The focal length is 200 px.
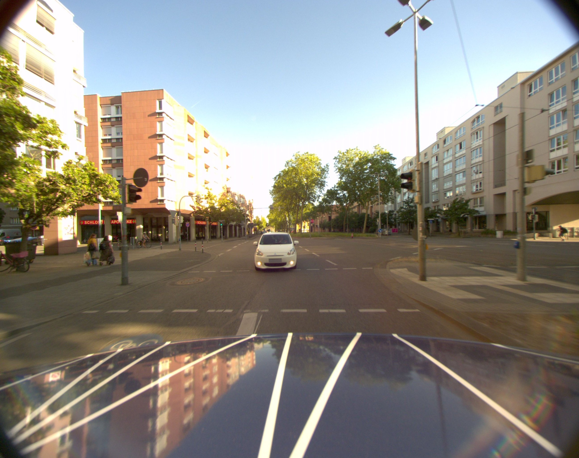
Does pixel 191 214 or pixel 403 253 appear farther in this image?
pixel 191 214

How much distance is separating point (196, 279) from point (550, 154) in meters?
39.8

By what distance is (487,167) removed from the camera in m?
32.0

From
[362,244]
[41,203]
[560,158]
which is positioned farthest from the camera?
[560,158]

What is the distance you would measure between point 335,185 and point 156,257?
5062 cm

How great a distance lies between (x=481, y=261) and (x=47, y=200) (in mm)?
20094

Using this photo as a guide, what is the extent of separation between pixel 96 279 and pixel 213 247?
13.2m

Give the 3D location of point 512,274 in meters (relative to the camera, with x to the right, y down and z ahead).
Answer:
(7.43, 1.45, 6.80)

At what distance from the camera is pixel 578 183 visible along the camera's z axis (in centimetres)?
2162

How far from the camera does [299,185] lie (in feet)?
138

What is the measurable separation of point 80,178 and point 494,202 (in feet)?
152

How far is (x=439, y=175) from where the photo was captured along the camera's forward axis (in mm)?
43679

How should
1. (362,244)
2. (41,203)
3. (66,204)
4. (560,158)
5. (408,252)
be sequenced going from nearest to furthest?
1. (41,203)
2. (66,204)
3. (408,252)
4. (362,244)
5. (560,158)

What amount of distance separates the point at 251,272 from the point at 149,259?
9067 millimetres

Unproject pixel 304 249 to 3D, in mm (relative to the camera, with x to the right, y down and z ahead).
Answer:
(1173, 1513, 16834)

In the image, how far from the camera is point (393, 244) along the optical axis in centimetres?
1932

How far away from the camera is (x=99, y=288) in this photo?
6.49 m

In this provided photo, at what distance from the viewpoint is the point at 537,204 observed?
2672cm

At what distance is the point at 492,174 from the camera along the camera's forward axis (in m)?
31.3

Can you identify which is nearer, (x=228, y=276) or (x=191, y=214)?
(x=228, y=276)

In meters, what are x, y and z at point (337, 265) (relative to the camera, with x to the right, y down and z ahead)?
(2.15, 1.55, 9.36)

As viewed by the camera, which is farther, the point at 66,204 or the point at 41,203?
the point at 66,204

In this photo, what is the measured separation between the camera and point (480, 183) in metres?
33.2
